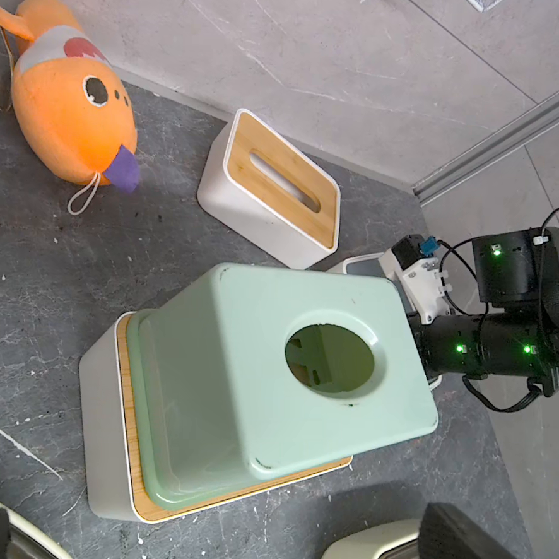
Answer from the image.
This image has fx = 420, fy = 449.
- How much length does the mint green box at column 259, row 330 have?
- 196mm
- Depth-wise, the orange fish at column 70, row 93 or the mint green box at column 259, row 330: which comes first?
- the mint green box
